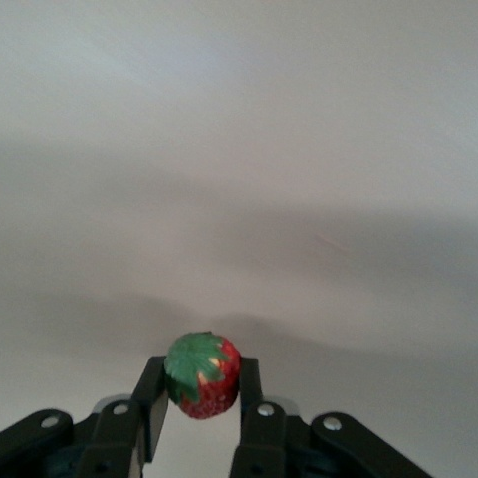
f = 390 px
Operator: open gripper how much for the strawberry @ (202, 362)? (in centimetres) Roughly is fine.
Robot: A grasp on the strawberry @ (202, 362) requires a jaw opening of about 3 cm.
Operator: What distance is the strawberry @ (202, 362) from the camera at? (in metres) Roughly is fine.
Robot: The distance from the camera to the strawberry @ (202, 362) is 0.14 m.
